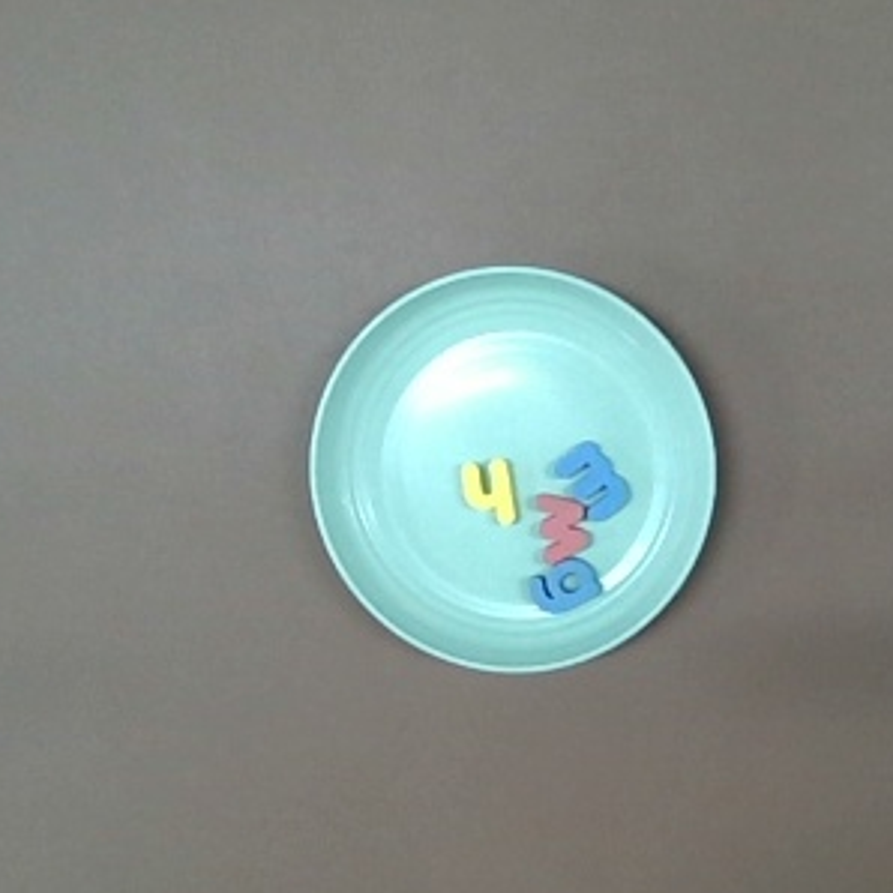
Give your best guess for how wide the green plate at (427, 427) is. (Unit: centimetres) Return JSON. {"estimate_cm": 20.1}
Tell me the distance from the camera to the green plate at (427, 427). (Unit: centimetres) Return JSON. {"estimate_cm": 58.7}
